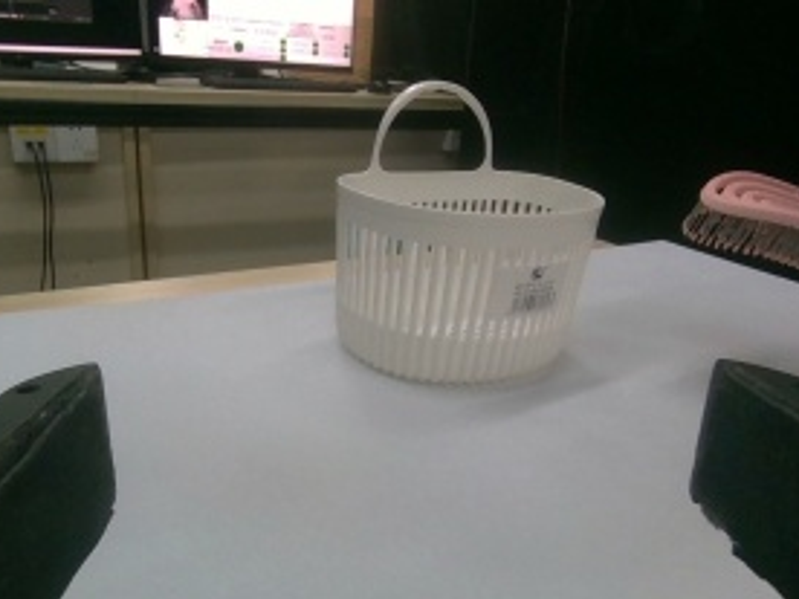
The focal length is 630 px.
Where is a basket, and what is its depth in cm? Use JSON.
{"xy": [464, 241], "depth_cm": 31.7}
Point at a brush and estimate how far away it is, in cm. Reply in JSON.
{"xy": [759, 218], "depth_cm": 32.6}
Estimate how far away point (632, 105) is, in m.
1.093
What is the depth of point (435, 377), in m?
0.357
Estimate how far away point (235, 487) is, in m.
0.267
